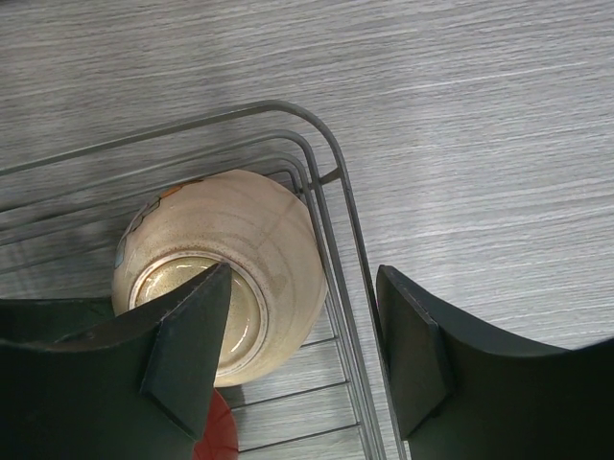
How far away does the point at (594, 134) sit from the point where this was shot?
I'd say 22.8 cm.
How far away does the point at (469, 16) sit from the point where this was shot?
I'd say 21.6 cm.
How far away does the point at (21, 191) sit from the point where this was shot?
I'd say 23.0 cm.
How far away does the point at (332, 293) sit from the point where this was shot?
I'd say 24.4 cm.
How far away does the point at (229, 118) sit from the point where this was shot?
I'd say 22.4 cm.
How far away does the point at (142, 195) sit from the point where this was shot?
I'd say 23.1 cm.
